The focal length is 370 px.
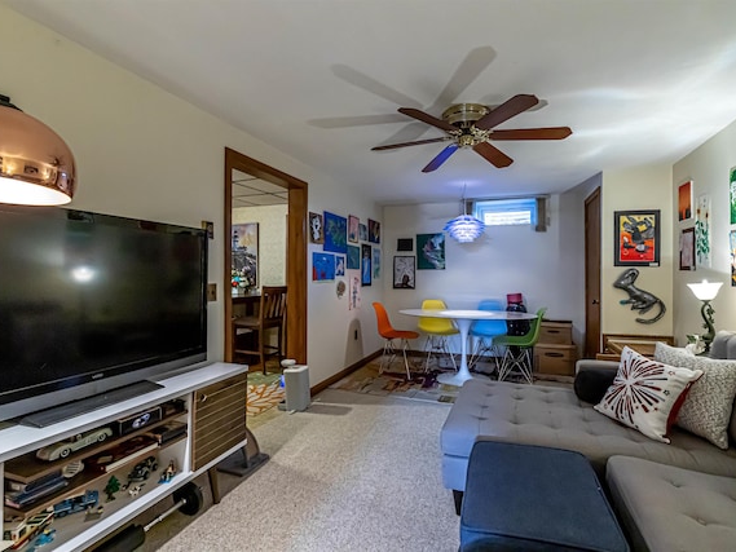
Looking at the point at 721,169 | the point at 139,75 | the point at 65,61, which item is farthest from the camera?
the point at 721,169

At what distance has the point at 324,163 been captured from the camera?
12.1 feet

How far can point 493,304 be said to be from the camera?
5.10m

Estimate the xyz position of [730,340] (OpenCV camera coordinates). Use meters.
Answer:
(1.87, 0.33, 1.89)

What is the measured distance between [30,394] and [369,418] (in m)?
2.30

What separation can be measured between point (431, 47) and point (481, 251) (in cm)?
390

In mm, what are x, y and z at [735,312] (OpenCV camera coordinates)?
(2525, 249, 2519)

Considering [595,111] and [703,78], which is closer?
[703,78]

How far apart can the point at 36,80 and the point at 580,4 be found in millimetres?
2275

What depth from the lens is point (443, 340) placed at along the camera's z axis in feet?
17.7

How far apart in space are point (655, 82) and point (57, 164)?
9.00 feet

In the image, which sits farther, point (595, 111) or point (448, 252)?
point (448, 252)

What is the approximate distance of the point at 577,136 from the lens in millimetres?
2848

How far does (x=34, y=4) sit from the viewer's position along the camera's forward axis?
59.6 inches

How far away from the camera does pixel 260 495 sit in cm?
209

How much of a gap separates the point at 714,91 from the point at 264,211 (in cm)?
513

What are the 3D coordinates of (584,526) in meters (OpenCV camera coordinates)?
(0.67, 0.78, 1.14)

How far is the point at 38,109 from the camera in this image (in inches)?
64.9

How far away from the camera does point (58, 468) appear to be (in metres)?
1.34

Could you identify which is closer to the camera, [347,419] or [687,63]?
[687,63]

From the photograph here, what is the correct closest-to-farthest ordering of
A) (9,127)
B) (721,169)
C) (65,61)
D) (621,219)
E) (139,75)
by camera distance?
(9,127) → (65,61) → (139,75) → (721,169) → (621,219)

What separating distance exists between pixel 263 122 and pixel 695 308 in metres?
3.73

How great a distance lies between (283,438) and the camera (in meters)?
2.78
